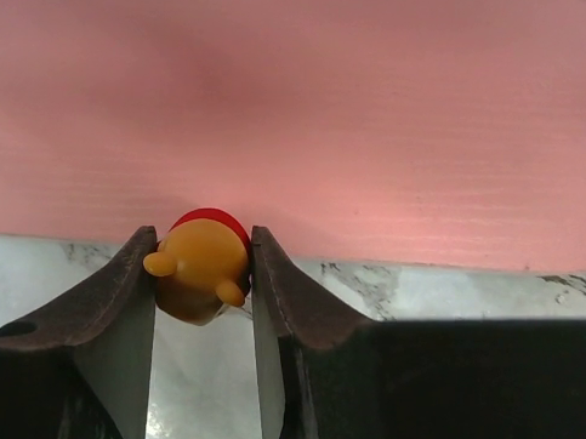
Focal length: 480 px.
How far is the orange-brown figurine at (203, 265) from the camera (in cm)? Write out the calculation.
Actual size ≈ 2.5 cm
Endpoints: (156, 281), (249, 250)
Size in the image = √((249 − 156)² + (281 − 250)²) = 98 px
Distance = focal length × actual size / size in the image = 480 × 2.5 / 98 = 12.2 cm
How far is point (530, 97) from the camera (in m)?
0.17
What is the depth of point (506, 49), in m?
0.17
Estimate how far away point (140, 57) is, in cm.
18.8
